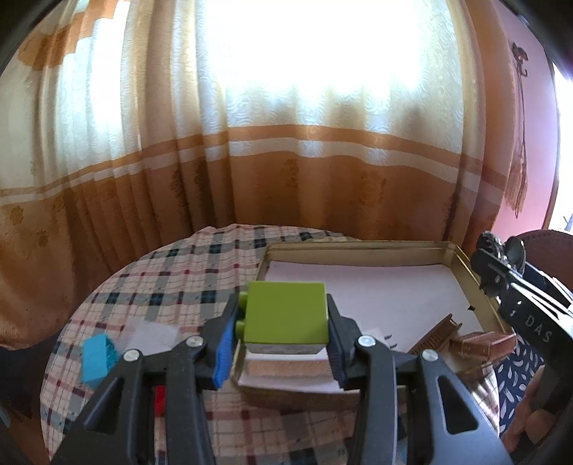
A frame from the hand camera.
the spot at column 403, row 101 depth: 34 cm.
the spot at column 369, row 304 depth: 24 cm.
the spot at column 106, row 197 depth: 63 cm.
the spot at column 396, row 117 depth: 35 cm.
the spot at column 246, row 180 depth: 47 cm.
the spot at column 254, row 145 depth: 44 cm.
